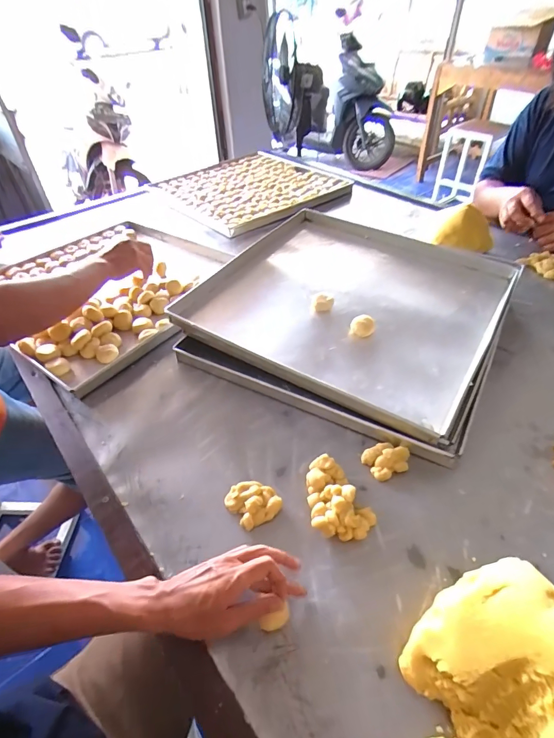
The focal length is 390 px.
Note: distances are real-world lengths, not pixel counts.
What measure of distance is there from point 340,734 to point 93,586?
10.61 inches

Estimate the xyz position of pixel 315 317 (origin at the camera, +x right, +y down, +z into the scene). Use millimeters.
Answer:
(71, -93, 723)

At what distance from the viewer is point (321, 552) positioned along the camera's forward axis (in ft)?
1.499

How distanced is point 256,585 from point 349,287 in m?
0.584

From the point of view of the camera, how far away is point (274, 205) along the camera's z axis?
3.969 feet

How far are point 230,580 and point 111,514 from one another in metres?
0.216

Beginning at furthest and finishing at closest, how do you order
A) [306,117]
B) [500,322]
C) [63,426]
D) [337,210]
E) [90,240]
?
[306,117] > [337,210] > [90,240] > [500,322] > [63,426]

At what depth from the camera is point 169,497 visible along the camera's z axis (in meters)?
0.519

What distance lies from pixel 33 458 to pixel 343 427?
69.0cm

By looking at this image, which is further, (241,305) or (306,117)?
(306,117)

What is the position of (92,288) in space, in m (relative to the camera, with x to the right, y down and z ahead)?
(-0.361, -0.157, 0.763)

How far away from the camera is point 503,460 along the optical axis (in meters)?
0.537

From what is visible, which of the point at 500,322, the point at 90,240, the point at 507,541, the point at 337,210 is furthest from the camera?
the point at 337,210

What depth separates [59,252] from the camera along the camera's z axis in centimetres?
101.7

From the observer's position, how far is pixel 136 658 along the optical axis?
1.572 feet

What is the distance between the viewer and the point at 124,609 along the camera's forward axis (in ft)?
1.174

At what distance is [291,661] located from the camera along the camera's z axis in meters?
0.378

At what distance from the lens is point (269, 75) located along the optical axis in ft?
5.602

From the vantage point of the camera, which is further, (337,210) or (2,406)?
(337,210)

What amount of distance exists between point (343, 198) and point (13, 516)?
153.8 centimetres

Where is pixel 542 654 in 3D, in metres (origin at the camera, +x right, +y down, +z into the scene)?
(0.209, 0.225, 0.297)

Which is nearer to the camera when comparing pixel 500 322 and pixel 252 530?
pixel 252 530

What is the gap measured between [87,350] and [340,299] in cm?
49.4
